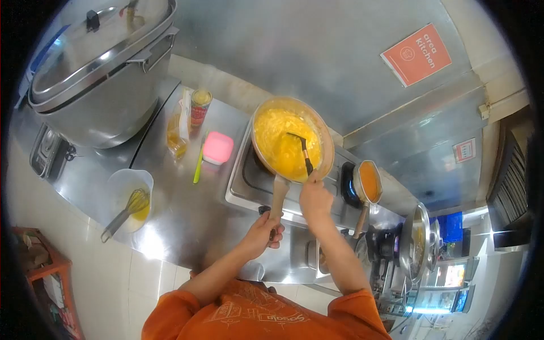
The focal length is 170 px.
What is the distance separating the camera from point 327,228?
13.28 inches

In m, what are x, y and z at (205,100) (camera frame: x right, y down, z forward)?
(-0.217, -0.242, 0.503)

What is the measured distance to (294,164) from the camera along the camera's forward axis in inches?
22.47

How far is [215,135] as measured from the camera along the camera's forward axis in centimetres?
58.3

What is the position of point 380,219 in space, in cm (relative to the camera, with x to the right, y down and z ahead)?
(78.1, 32.6, 104.9)

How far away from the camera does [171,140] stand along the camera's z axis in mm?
463

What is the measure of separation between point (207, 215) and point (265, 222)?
0.33 meters

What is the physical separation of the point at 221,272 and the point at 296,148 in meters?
0.44

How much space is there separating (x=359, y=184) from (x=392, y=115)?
0.45m

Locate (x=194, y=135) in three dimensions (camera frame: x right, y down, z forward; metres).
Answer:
(-0.325, -0.163, 0.663)

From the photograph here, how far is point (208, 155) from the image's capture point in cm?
57.9

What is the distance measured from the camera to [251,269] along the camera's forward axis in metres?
0.60

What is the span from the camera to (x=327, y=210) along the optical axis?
36.4 centimetres

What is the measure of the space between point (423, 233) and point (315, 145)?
3.773ft

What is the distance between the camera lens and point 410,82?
47.9 centimetres

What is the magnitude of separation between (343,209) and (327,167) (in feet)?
0.81

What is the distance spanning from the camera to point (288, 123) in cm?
58.6
